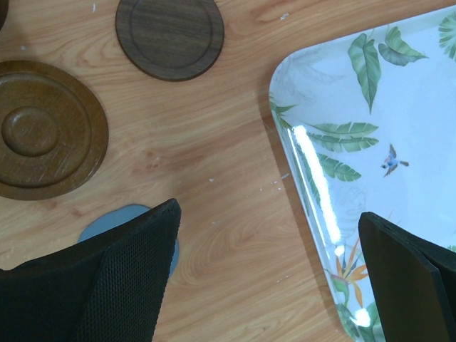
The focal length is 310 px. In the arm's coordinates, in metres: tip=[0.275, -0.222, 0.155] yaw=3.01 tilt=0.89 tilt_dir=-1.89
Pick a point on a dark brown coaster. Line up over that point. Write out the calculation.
Dark brown coaster: pixel (35, 124)
Where the gripper would land: (236, 192)
Error right in the picture ≈ -0.164 m
Error up in the picture ≈ 0.054 m
Picture right, in the arm's axes = (cos(yaw), sin(yaw)) = (cos(3.01), sin(3.01)) = (-0.991, 0.131)
Picture up, in the arm's axes = (-sin(yaw), cos(yaw)) = (-0.131, -0.991)
Move = error right × picture right + error up × picture up = -0.164 × (-0.991, 0.131) + 0.054 × (-0.131, -0.991) = (0.155, -0.075) m
Goal = tip + move = (0.275, -0.222) + (0.155, -0.075) = (0.430, -0.297) m
Distance to move = √(0.155² + (-0.075)²) = 0.172 m
Lined up already (within 0.02 m)? 0.172 ≥ 0.02, so no
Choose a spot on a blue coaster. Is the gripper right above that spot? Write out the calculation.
Blue coaster: pixel (106, 219)
Where the gripper would land: (236, 192)
Error right in the picture ≈ -0.113 m
Error up in the picture ≈ -0.024 m
Picture right, in the arm's axes = (cos(yaw), sin(yaw)) = (cos(3.01), sin(3.01)) = (-0.991, 0.131)
Picture up, in the arm's axes = (-sin(yaw), cos(yaw)) = (-0.131, -0.991)
Move = error right × picture right + error up × picture up = -0.113 × (-0.991, 0.131) + (-0.024) × (-0.131, -0.991) = (0.115, 0.009) m
Goal = tip + move = (0.275, -0.222) + (0.115, 0.009) = (0.390, -0.213) m
Distance to move = √(0.115² + 0.009²) = 0.115 m
Lined up (within 0.02 m)? 0.115 ≥ 0.02, so no
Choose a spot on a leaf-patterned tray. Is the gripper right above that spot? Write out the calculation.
Leaf-patterned tray: pixel (419, 122)
Where the gripper would land: (236, 192)
Error right in the picture ≈ 0.189 m
Error up in the picture ≈ 0.074 m
Picture right, in the arm's axes = (cos(yaw), sin(yaw)) = (cos(3.01), sin(3.01)) = (-0.991, 0.131)
Picture up, in the arm's axes = (-sin(yaw), cos(yaw)) = (-0.131, -0.991)
Move = error right × picture right + error up × picture up = 0.189 × (-0.991, 0.131) + 0.074 × (-0.131, -0.991) = (-0.197, -0.049) m
Goal = tip + move = (0.275, -0.222) + (-0.197, -0.049) = (0.078, -0.271) m
Distance to move = √((-0.197)² + (-0.049)²) = 0.203 m
Lined up (within 0.02 m)? 0.203 ≥ 0.02, so no
